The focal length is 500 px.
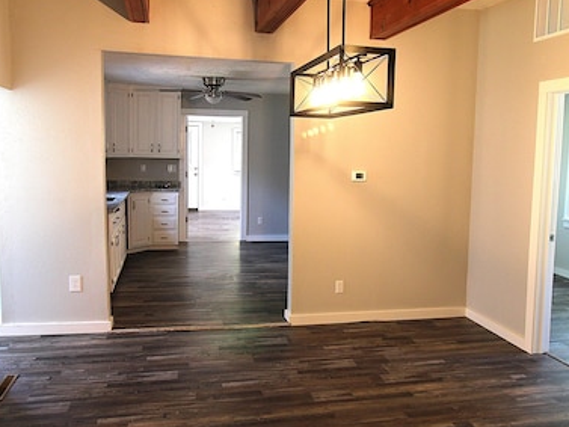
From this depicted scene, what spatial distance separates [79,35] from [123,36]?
324 millimetres

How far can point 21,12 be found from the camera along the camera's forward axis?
372cm

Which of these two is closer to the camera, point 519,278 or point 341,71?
point 341,71

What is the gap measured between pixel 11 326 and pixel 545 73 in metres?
4.57

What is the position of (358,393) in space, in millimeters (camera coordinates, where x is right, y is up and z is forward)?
(473, -1148, 3200)

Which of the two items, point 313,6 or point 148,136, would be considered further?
point 148,136

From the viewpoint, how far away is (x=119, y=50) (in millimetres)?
3928

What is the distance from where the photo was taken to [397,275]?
460 cm

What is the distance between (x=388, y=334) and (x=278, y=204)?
15.3 ft

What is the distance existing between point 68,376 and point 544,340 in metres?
3.52

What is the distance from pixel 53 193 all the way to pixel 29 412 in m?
1.71

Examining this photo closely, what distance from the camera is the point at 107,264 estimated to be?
4.22m

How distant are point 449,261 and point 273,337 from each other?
1.80 meters

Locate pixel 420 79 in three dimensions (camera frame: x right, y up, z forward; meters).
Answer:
(1.21, 1.20, 4.43)

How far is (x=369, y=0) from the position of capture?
4217mm

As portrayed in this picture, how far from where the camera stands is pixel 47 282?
4016 mm

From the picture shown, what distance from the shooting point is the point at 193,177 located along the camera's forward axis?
41.3 feet

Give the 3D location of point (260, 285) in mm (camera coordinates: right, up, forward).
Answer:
(-277, -830, 5721)

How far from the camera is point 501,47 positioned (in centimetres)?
418

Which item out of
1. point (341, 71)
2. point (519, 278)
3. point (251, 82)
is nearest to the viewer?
point (341, 71)

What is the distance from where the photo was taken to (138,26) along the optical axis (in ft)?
12.9

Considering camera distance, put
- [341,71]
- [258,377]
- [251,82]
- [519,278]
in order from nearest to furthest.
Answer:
1. [341,71]
2. [258,377]
3. [519,278]
4. [251,82]

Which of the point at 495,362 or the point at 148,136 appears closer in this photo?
the point at 495,362
